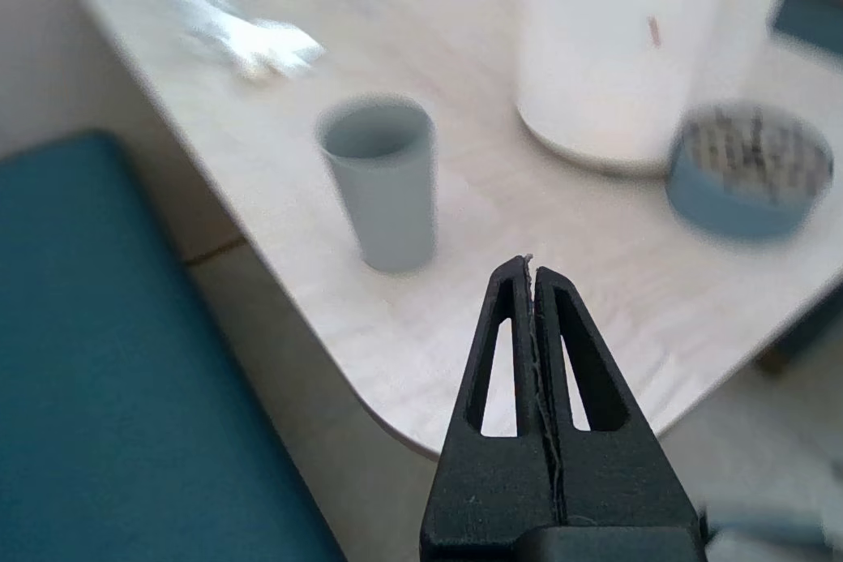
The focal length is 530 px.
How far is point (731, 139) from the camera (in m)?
0.45
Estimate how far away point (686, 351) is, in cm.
36.8
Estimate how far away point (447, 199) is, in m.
0.47
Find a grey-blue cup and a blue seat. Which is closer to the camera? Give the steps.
Grey-blue cup: pixel (378, 128), depth ≈ 37.3 cm
Blue seat: pixel (130, 473), depth ≈ 60.0 cm
Depths: 37.3 < 60.0
Answer: grey-blue cup
